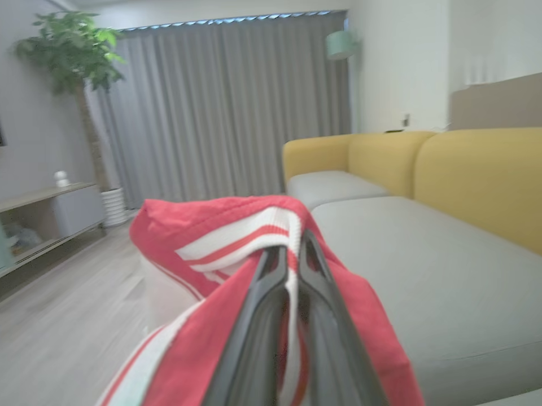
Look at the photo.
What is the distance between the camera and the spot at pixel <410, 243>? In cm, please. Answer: The camera is 81 centimeters from the spot at pixel <410, 243>.
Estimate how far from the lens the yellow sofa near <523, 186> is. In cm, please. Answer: Approximately 78 centimeters.
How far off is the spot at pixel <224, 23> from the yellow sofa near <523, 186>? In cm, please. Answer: About 333 centimeters.
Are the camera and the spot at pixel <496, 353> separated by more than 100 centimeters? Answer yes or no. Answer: no
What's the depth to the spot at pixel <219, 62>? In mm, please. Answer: Depth: 3228 millimeters.
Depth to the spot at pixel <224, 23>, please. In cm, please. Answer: Roughly 315 centimeters from the viewpoint.
